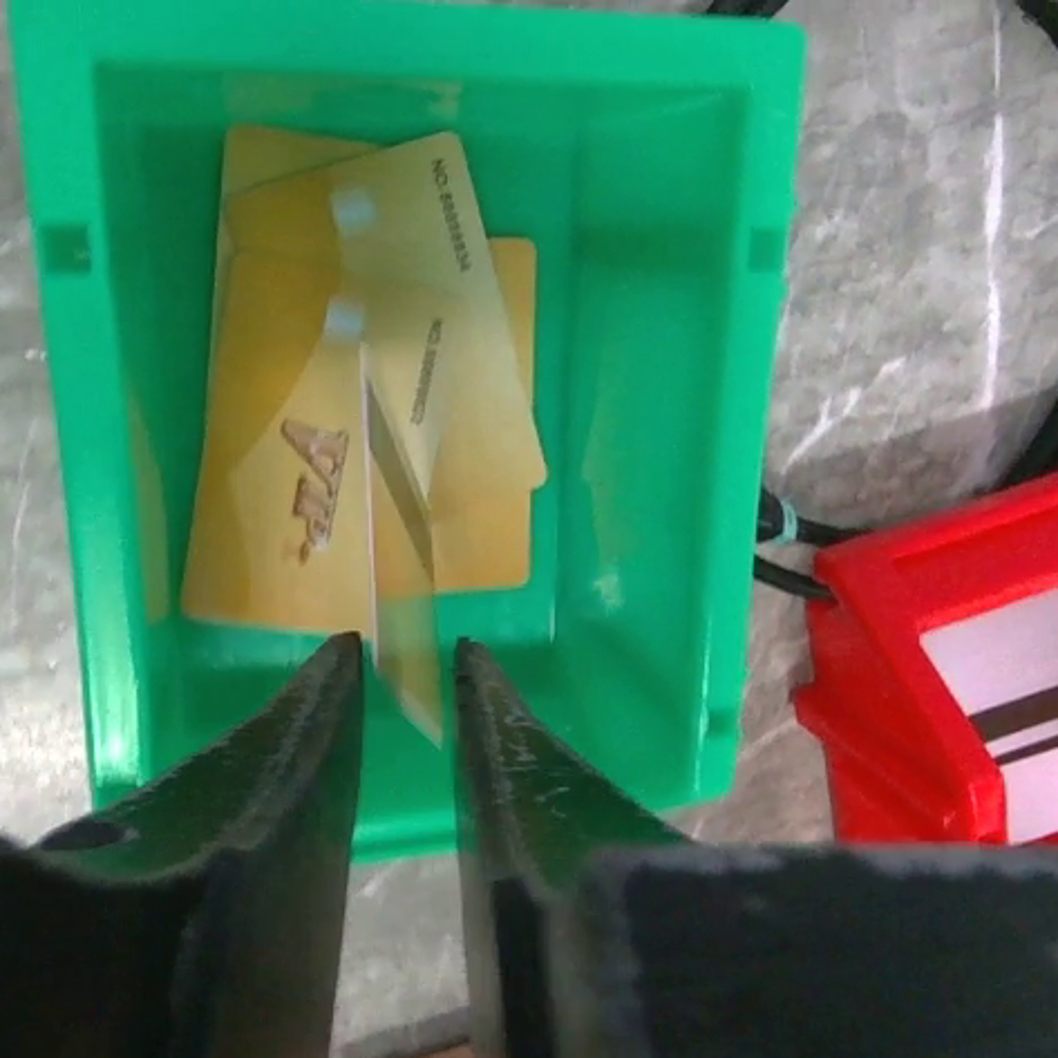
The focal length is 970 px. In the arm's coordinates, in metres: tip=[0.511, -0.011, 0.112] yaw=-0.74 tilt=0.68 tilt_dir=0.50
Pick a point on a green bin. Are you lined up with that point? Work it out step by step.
Green bin: at (669, 307)
Going straight down, the gripper lands at: (330, 525)
Gap right in the picture ≈ 0.060 m
Gap up in the picture ≈ 0.052 m
Picture right, in the arm's axes = (cos(yaw), sin(yaw)) = (cos(-0.74), sin(-0.74)) = (0.738, -0.674)
Picture up, in the arm's axes = (-sin(yaw), cos(yaw)) = (0.674, 0.738)
Move = gap right · picture right + gap up · picture up = 0.060 · (0.738, -0.674) + 0.052 · (0.674, 0.738) = (0.079, -0.002) m
New position = tip + move = (0.511, -0.011) + (0.079, -0.002) = (0.590, -0.013) m
Distance to move = √(0.079² + (-0.002)²) = 0.079 m
Lined up (within 0.02 m)? 0.079 ≥ 0.02, so no
